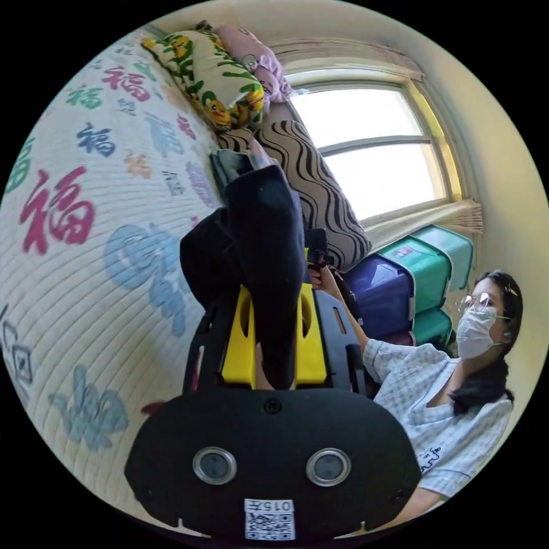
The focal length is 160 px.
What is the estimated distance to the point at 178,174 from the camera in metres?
0.285

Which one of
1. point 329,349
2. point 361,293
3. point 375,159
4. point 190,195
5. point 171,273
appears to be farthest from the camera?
point 375,159

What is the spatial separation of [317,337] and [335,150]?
1554mm

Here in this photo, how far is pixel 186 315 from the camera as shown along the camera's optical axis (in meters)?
0.227

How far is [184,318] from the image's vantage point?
0.727 feet

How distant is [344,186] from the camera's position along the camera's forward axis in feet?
3.888

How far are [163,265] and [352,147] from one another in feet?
5.246

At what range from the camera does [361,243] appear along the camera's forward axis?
2.901 ft

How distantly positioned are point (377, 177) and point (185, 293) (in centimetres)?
165.3

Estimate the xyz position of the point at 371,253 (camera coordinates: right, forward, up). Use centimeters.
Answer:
(61.9, 94.4, 17.2)

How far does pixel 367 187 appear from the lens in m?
1.156

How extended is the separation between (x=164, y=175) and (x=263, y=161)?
1.389 feet

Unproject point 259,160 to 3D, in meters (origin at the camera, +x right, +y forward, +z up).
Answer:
(-0.069, 0.521, 0.464)

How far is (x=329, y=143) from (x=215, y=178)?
3.813 feet

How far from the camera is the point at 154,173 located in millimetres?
209

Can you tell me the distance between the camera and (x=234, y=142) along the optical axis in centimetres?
65.3

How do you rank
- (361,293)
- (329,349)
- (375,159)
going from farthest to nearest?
(375,159) > (361,293) > (329,349)

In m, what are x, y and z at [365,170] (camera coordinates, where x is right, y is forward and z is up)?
(0.778, 1.090, 0.965)

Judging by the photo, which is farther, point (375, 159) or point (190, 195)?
point (375, 159)

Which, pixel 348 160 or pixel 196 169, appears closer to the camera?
pixel 196 169

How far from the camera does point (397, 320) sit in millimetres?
711

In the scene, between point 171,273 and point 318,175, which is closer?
point 171,273

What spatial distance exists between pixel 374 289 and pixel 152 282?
2.745ft
